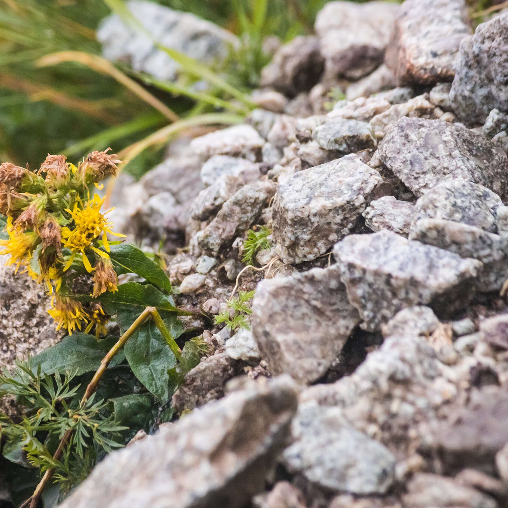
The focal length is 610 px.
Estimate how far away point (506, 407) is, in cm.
10.9
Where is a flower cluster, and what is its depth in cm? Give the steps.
Location: (58, 231)
Opposite edges: (41, 165), (88, 331)
Size in the image = √((88 − 41)² + (331 − 165)²) = 173 px
Actual size ≈ 4.2 cm
Distance = focal length × actual size ÷ size in the image = 610 × 4.2 ÷ 173 = 14.8 cm
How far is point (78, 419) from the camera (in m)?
0.15
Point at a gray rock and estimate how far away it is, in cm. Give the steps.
Location: (401, 276)
Opposite edges: (341, 270), (474, 283)
Size in the image = √((474 − 341)² + (283 − 270)²) = 134 px
Actual size ≈ 2.8 cm
Distance = focal length × actual size ÷ size in the image = 610 × 2.8 ÷ 134 = 12.7 cm
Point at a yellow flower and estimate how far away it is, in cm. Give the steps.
Location: (87, 231)
Opposite edges: (86, 270), (95, 195)
Size in the image = √((95 − 86)² + (270 − 195)²) = 76 px
Actual size ≈ 1.9 cm
Distance = focal length × actual size ÷ size in the image = 610 × 1.9 ÷ 76 = 15.2 cm
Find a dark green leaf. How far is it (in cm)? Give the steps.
Location: (74, 355)
Opposite edges: (31, 363), (121, 351)
Size in the image = √((121 − 31)² + (363 − 351)²) = 91 px
Actual size ≈ 2.4 cm
Distance = focal length × actual size ÷ size in the image = 610 × 2.4 ÷ 91 = 16.1 cm
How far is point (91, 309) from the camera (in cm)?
16.1
